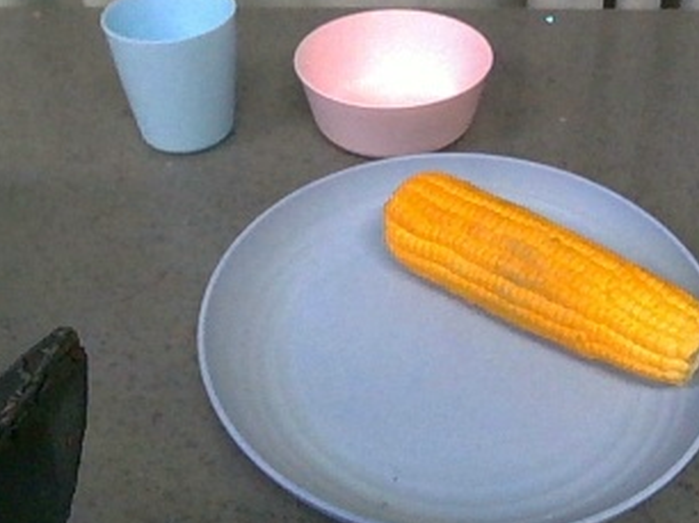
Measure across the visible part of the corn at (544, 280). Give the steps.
Actual span ~ 4.7 cm
Endpoints: (521, 328), (569, 232)
Apparent span = sqrt((569 - 521)**2 + (328 - 232)**2) = 107 px
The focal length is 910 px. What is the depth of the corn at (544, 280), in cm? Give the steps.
Distance from the camera = focal length * actual span / apparent span = 910 * 4.7 / 107 = 40.0 cm
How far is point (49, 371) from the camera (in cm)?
8.9
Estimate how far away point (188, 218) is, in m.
0.500
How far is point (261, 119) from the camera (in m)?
0.587
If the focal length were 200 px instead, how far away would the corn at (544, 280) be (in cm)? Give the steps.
Distance from the camera = focal length * actual span / apparent span = 200 * 4.7 / 107 = 8.8 cm
